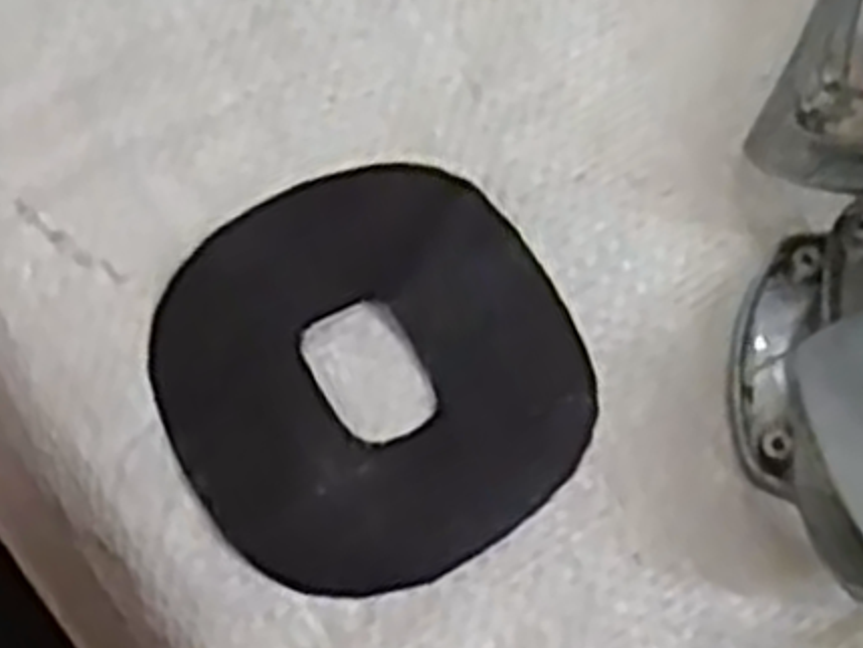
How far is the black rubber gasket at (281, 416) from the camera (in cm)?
28.9
